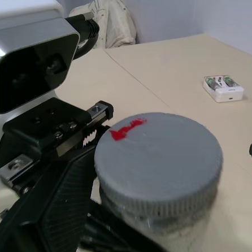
Side to side, the width of the battery charger at (222, 88) is about 7.6 cm.
The camera sees the battery charger at (222, 88) at a depth of 46.0 cm.
